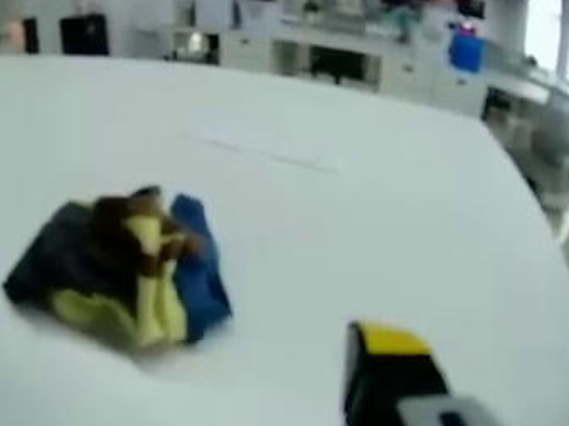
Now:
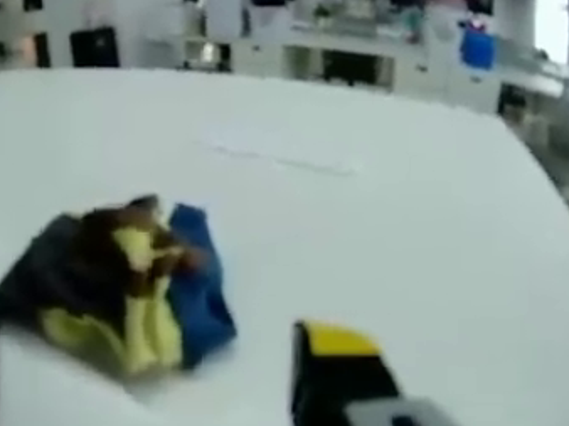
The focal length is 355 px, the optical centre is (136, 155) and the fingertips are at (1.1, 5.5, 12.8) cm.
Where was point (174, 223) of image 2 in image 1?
[175, 211]
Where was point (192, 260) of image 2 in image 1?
[193, 245]
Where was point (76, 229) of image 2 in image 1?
[87, 216]
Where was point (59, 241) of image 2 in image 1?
[71, 227]
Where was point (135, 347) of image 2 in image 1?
[146, 324]
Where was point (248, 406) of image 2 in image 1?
[246, 380]
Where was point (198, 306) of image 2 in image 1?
[199, 287]
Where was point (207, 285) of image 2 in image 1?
[207, 268]
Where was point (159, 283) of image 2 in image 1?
[166, 266]
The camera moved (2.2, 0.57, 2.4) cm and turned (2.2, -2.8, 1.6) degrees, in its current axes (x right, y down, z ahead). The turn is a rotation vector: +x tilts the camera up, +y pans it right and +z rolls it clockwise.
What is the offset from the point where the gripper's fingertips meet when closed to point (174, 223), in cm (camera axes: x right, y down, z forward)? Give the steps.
Same point in image 1: (175, 211)
Lens distortion: small
Corrected for the turn = (175, 211) rotated by (-2.2, 2.8, -1.6) degrees = (195, 224)
Parallax in x = 195 - 174 = 21 px
Pixels from centre = 195 - 136 = 59 px
Depth = (focal length * move right - pixels from centre * move ahead) / parallax = (355 * 2.2 - 59 * 2.4) / 21 = (781 - 141.6) / 21 = 639.4 / 21 = 30.4 cm
Right of the camera = (x - centre x) * depth / focal length = (174 - 136) * 30.4 / 355 = 3.3 cm
Down from the camera = (y - centre y) * depth / focal length = (223 - 155) * 30.4 / 355 = 5.8 cm
Offset = (right, down, depth) - fingertips = (3.3, 5.8, 30.4) - (1.1, 5.5, 12.8) = (2.2, 0.3, 17.6) cm
Between the fingers? no
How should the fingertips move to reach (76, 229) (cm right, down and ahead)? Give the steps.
Same point in image 1: (87, 216)
Lens distortion: small
Corrected for the turn = (87, 216) rotated by (-2.2, 2.8, -1.6) degrees = (106, 231)
Parallax in x = 106 - 76 = 30 px
Pixels from centre = 106 - 136 = -30 px
Depth = (focal length * move right - pixels from centre * move ahead) / parallax = (355 * 2.2 - (-30) * 2.4) / 30 = (781 - (-72)) / 30 = 853 / 30 = 28.4 cm
Right of the camera ~ -4.9 cm
Down from the camera ~ 6.1 cm
Offset = (right, down, depth) - fingertips = (-4.9, 6.1, 28.4) - (1.1, 5.5, 12.8) = (-6.0, 0.6, 15.6) cm
Between the fingers? no
